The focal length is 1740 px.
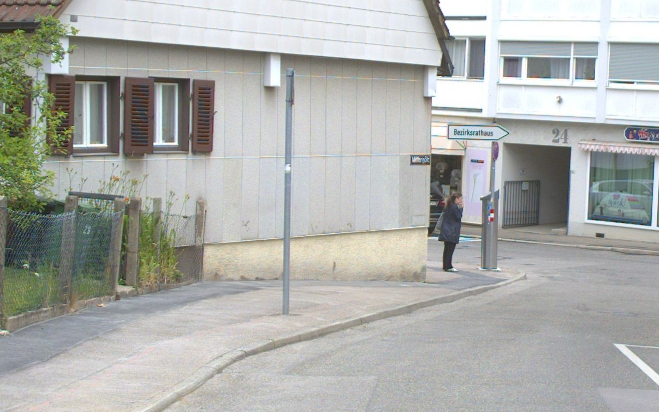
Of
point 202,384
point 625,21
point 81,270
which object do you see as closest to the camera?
point 202,384

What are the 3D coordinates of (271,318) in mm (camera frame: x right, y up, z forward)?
(-691, -1339, 20802)

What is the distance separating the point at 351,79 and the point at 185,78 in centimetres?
405

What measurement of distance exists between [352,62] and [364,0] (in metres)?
0.99

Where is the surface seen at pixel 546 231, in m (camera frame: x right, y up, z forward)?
(6.53, -0.77, 52.11)

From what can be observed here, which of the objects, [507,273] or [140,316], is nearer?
[140,316]

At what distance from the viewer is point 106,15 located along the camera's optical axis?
23227mm

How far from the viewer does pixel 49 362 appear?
48.5ft

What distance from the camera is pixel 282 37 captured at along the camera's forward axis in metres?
26.2

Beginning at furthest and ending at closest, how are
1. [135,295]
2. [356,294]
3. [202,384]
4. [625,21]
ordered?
[625,21] → [356,294] → [135,295] → [202,384]

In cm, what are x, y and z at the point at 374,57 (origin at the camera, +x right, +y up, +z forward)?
(73, 239, 2820)

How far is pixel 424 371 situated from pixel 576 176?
39.4m

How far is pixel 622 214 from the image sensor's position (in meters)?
50.1

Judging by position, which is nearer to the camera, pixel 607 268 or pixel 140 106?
pixel 140 106

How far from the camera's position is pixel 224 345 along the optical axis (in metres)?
17.3

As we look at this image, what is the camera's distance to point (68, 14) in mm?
19642

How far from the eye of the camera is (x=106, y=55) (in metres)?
23.5

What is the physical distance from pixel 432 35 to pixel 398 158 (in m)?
2.16

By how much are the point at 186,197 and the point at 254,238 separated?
1.76 metres

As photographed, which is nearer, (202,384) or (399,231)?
(202,384)

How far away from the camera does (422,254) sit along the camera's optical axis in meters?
29.9

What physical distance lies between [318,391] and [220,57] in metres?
11.5

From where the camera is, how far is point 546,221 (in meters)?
53.8
